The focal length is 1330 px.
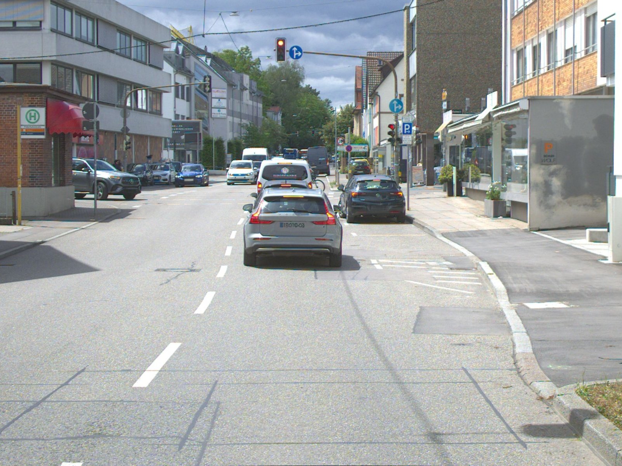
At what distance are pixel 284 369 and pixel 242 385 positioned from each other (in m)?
0.98

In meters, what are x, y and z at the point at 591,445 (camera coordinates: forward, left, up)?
(8.08, -1.71, -1.29)

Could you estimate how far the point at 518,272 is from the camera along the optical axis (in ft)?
75.5

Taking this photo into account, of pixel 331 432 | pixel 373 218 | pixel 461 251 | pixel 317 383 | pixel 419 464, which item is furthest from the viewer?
pixel 373 218

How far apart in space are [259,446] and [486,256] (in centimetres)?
2060

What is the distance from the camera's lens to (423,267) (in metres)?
25.8

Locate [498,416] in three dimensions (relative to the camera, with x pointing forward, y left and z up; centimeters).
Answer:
(922, -130, -126)

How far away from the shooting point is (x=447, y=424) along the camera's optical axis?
29.6 feet

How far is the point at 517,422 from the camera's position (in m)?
9.00

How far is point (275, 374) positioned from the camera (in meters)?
11.3

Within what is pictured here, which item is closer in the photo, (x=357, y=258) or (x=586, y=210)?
(x=357, y=258)

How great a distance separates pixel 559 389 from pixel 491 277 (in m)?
13.4

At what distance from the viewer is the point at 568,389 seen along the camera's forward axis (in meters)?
10.2

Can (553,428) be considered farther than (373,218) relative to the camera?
No

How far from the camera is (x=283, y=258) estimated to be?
959 inches

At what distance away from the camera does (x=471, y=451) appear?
8217 millimetres

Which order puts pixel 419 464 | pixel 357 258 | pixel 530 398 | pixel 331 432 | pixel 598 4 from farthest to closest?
pixel 598 4 > pixel 357 258 > pixel 530 398 > pixel 331 432 > pixel 419 464

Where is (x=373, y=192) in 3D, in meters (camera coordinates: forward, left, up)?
(40.25, -1.89, 1.21)

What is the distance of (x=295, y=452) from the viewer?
7.96 metres

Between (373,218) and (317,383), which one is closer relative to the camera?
(317,383)

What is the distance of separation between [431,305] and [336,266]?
7.98 metres

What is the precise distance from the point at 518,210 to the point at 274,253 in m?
17.1

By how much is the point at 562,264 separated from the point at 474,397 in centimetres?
1493
